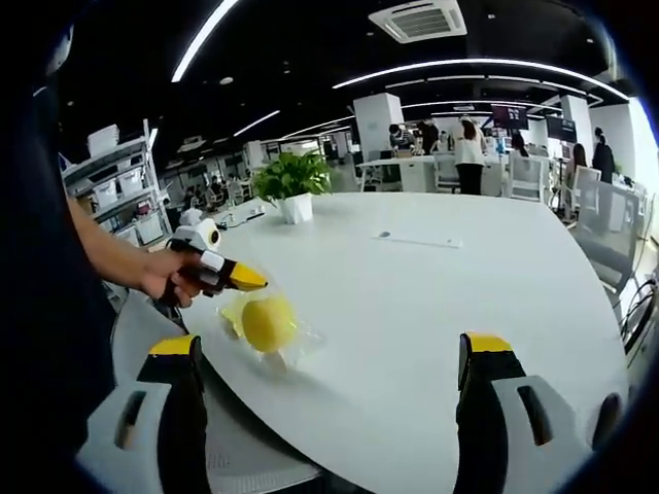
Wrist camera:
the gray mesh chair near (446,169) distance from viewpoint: 272.0 cm
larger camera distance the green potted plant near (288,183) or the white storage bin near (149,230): The white storage bin
